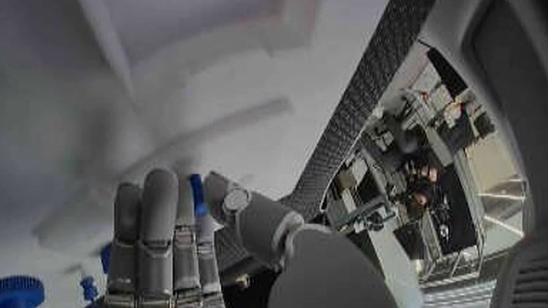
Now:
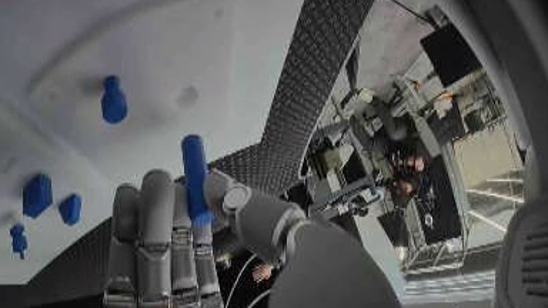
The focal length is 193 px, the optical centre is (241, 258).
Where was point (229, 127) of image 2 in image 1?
[272, 183]
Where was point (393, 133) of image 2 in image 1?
[404, 146]
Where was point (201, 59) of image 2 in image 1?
[264, 143]
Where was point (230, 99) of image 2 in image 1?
[278, 165]
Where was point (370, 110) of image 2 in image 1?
[381, 125]
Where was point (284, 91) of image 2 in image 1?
[318, 151]
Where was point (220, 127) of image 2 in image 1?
[266, 184]
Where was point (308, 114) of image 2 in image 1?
[334, 162]
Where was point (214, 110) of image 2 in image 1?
[265, 174]
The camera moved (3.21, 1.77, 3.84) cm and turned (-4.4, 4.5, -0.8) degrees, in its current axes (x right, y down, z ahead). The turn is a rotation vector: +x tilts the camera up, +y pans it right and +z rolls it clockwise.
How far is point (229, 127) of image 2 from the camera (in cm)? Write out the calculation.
In image 1: (272, 183)
Lens distortion: too large to triangulate
Depth by eye ≈ 17.2 cm
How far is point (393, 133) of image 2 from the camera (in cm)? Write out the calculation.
In image 1: (404, 146)
Lens distortion: too large to triangulate
Depth by eye ≈ 163.4 cm
